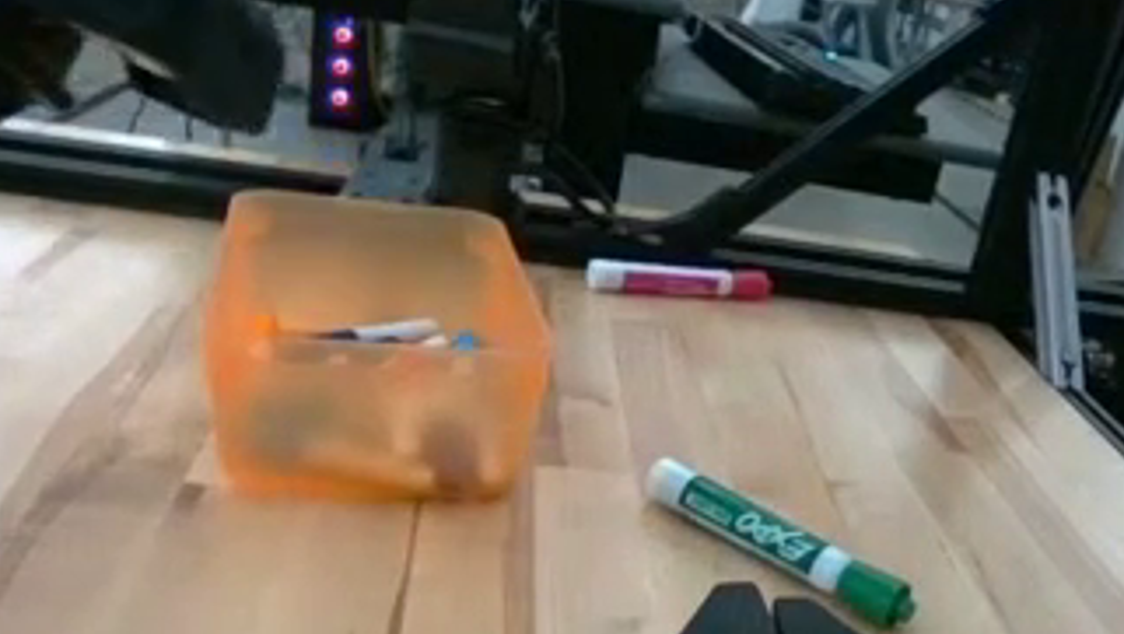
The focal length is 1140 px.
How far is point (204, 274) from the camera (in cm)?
60.6
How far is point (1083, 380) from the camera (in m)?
0.701
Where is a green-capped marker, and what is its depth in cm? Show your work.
Pixel: (719, 509)
Edges: (649, 473), (911, 615)
Size in pixels = sqrt((911 - 649)^2 + (615 - 473)^2) = 298 px
True size: about 12.1 cm
Depth = focal length * true size / size in pixels = 1140 * 12.1 / 298 = 46.3 cm
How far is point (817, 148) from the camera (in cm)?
75.8
